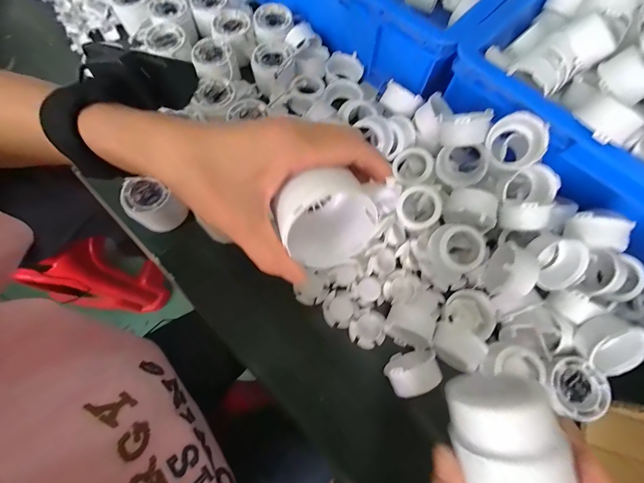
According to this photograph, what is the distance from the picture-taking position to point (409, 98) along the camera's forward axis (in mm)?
383

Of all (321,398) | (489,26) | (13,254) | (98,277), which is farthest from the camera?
(98,277)

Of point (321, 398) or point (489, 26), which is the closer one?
point (489, 26)

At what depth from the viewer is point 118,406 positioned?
20.7 centimetres

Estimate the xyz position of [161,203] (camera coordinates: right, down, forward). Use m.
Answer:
(-0.178, -0.042, 0.334)

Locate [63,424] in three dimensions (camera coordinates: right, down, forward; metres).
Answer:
(-0.153, 0.108, 0.178)

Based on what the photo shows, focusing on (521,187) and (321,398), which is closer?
(521,187)

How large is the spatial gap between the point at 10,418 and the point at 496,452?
25.3 cm

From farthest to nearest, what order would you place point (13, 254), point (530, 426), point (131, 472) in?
1. point (13, 254)
2. point (131, 472)
3. point (530, 426)

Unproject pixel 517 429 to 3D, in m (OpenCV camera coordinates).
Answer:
(0.094, 0.091, 0.146)

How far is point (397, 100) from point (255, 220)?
30.9cm

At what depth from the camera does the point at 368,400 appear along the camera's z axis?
1.272ft

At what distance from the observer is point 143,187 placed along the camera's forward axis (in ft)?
1.13

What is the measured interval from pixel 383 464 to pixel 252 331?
0.756 feet

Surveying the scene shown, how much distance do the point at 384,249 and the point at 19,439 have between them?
31.7 cm

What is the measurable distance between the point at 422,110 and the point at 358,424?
0.40 meters

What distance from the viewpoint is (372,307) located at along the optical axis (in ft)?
1.17

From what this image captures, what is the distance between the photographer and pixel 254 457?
46.9 cm

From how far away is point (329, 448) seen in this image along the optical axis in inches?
14.73

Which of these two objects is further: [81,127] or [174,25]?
[174,25]

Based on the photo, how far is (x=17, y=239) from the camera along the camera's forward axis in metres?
0.23

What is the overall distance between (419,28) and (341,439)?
1.632 ft

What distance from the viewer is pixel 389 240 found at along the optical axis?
1.147ft
